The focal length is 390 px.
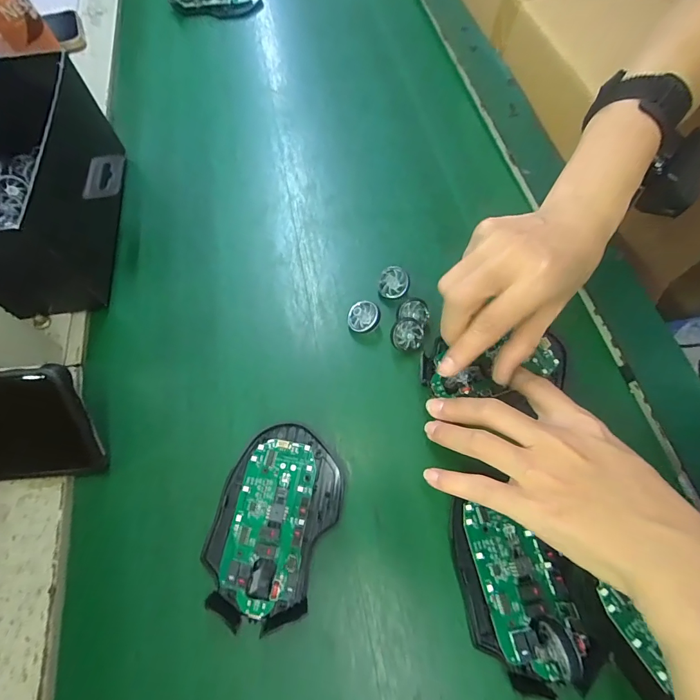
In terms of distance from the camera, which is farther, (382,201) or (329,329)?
(382,201)

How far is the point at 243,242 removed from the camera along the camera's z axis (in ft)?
1.13

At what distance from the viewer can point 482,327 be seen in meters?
0.23

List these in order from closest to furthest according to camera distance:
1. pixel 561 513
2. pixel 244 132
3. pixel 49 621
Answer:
1. pixel 561 513
2. pixel 49 621
3. pixel 244 132

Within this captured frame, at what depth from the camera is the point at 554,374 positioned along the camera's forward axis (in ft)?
0.95

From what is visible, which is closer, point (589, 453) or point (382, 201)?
point (589, 453)

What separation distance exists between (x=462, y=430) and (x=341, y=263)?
17.7 cm

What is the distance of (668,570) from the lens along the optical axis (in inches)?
6.63

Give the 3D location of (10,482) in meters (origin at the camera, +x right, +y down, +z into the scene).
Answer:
(-0.218, 0.085, 0.247)

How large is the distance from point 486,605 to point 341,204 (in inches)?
12.97

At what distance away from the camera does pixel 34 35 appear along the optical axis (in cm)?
38.0

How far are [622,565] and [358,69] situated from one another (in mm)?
539

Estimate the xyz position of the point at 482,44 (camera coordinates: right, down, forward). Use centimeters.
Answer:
(16.6, -38.4, 48.4)

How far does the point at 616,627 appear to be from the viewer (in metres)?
0.22

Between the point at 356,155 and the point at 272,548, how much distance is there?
0.36m

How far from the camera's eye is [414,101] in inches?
17.40

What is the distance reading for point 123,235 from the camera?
343mm

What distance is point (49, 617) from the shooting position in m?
0.22

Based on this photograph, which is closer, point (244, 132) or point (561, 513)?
point (561, 513)

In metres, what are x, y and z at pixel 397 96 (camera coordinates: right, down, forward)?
(0.055, -0.293, 0.445)

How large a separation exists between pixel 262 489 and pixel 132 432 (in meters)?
0.10

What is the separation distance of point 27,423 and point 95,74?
404mm

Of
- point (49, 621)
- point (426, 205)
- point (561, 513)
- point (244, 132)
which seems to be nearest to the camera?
point (561, 513)
